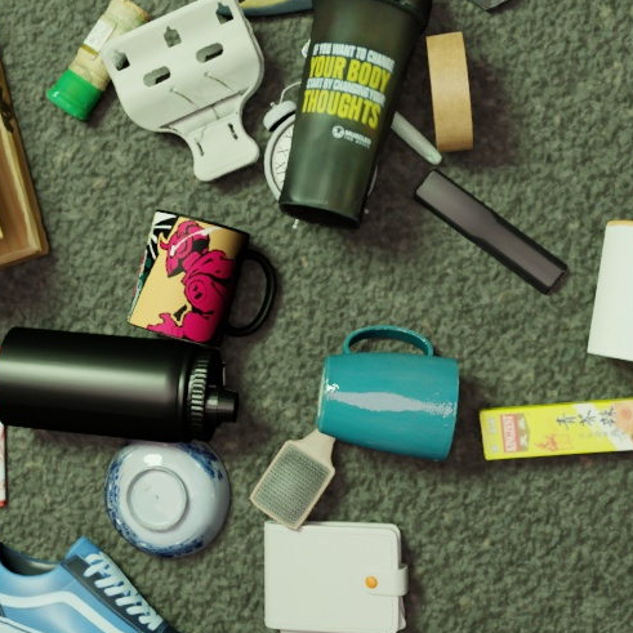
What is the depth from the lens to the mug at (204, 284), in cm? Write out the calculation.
Opposite edges: (142, 264), (277, 297)
True size across the line of sight: about 11.7 cm
Size in the image = sqrt((277 - 142)^2 + (297 - 264)^2) = 139 px
Focal length: about 1180 px
Distance from the camera = focal length * true size / size in the image = 1180 * 11.7 / 139 = 99.3 cm
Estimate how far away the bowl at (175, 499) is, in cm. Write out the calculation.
Opposite edges: (104, 499), (231, 499)
True size across the line of sight: about 10.8 cm
Size in the image = 231 - 104 = 127 px
Distance from the camera = focal length * true size / size in the image = 1180 * 10.8 / 127 = 100.3 cm
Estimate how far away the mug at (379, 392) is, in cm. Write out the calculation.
Opposite edges: (320, 392), (459, 392)
True size across the line of sight: about 11.2 cm
Size in the image = 459 - 320 = 139 px
Distance from the camera = focal length * true size / size in the image = 1180 * 11.2 / 139 = 95.1 cm
